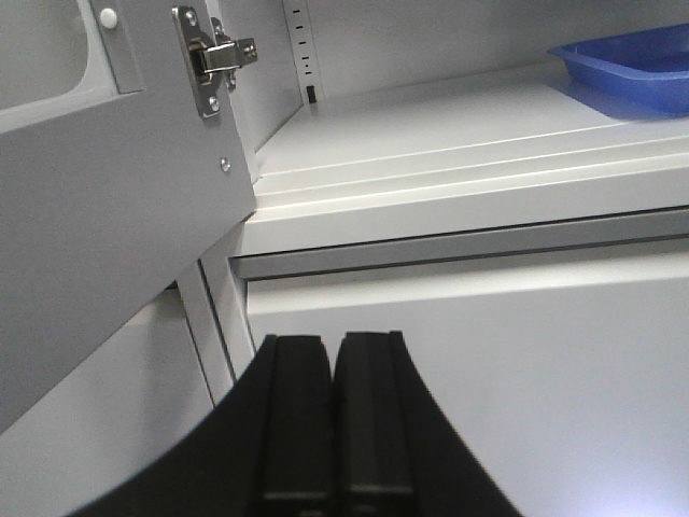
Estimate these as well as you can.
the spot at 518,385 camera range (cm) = 36.3
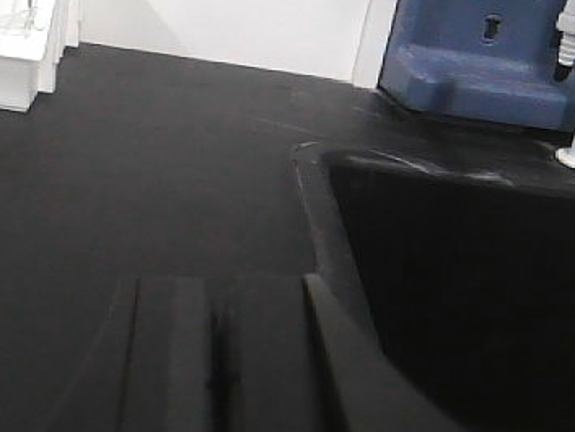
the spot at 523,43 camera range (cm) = 88.0
